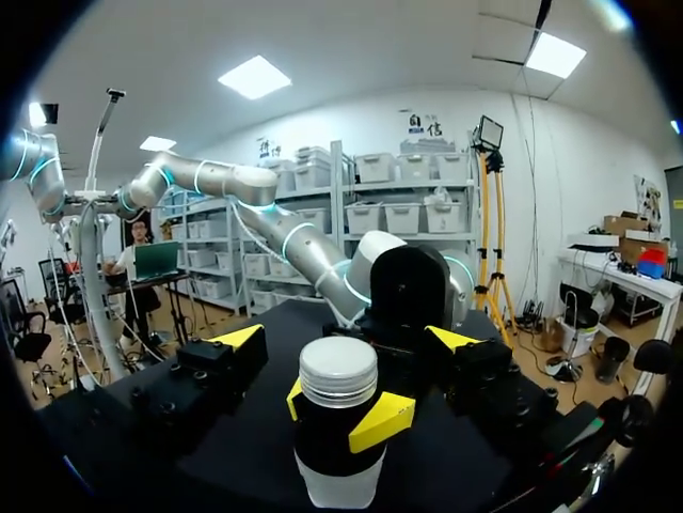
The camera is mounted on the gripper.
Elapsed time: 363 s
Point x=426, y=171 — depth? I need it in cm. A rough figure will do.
Roughly 169 cm.

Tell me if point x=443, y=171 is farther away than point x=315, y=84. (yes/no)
No.

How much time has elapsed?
363 seconds

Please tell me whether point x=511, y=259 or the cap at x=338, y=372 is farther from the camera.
Point x=511, y=259.

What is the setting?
It is an indoor lab or workshop with white walls and shelves of storage bins.

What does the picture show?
A wide-angle view of a robotics workspace, with a gripper with yellow fingertips around a lidded container, a grey robot arm behind it, and a person at a laptop in the background.

